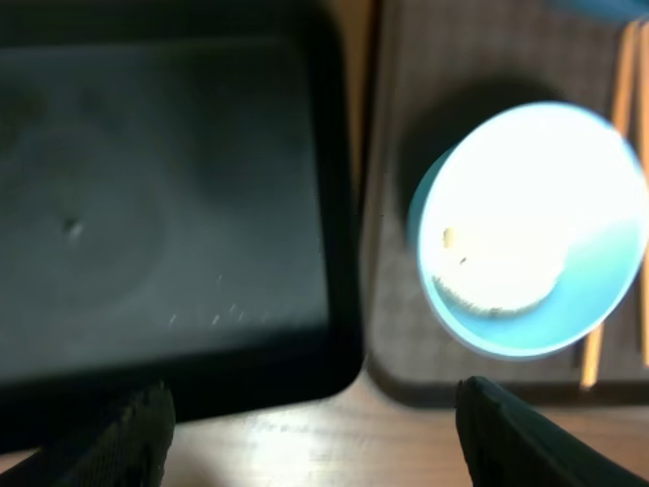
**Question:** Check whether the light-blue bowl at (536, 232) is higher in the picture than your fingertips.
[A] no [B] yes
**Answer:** B

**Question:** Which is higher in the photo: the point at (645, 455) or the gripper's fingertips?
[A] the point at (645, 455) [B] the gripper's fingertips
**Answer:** B

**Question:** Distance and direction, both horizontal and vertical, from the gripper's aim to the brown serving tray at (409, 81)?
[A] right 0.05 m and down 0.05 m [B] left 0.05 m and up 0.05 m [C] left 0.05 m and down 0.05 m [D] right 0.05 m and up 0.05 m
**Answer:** D

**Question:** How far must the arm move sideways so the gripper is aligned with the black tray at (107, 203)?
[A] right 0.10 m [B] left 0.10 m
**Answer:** B

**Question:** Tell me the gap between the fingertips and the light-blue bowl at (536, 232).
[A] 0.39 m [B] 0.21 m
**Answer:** B

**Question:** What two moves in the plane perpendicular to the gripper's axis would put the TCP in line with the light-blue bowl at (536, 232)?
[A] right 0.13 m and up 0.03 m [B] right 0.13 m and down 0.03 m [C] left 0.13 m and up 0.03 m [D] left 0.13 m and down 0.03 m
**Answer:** B

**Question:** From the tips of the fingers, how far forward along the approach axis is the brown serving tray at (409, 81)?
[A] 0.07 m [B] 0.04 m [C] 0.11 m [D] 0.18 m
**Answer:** D

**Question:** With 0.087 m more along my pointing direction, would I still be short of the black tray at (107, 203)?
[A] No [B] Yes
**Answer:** B

